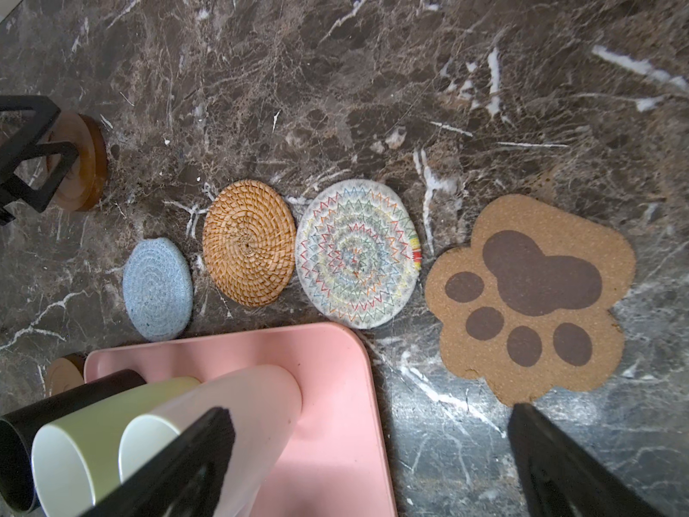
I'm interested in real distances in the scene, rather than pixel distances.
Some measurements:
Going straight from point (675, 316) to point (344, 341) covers 20.7 cm.
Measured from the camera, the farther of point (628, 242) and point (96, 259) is point (96, 259).
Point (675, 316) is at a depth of 14.6 cm.
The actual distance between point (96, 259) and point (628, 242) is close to 51.7 cm.
